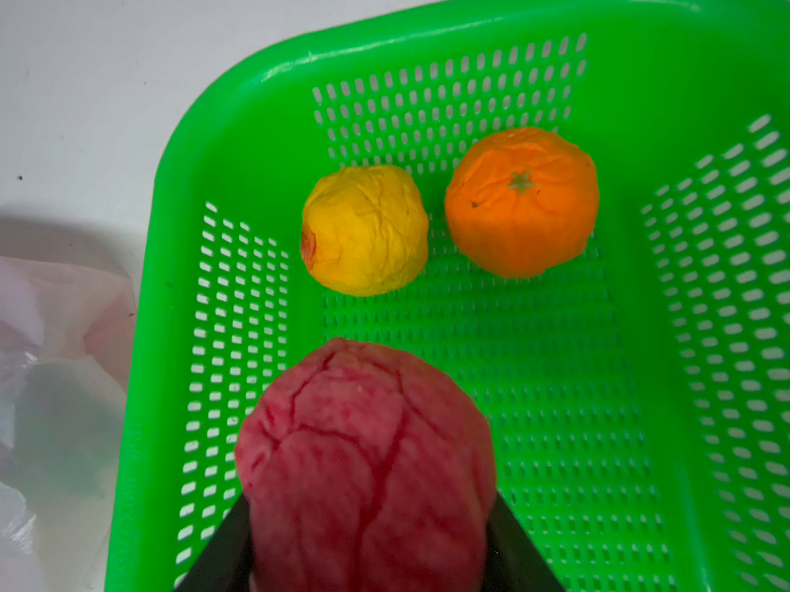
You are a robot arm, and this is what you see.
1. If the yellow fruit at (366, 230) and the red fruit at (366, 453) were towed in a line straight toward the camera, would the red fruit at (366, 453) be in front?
yes
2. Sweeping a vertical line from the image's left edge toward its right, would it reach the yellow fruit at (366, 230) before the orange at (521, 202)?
yes
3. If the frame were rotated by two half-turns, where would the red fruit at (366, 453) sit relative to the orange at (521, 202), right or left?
left
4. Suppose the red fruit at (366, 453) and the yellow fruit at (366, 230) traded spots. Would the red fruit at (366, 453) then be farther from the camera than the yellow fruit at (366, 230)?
yes
